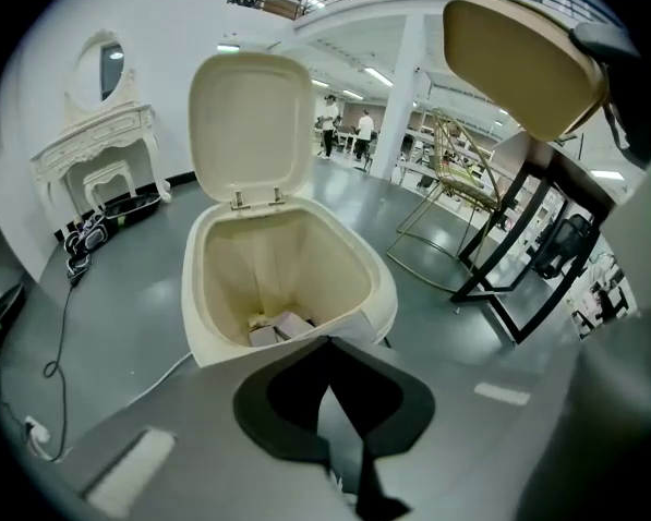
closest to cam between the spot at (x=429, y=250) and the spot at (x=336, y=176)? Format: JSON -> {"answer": "spot at (x=429, y=250)"}
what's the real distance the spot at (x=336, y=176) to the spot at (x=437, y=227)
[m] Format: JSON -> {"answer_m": 1.266}
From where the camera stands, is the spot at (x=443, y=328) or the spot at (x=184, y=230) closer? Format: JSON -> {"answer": "spot at (x=443, y=328)"}
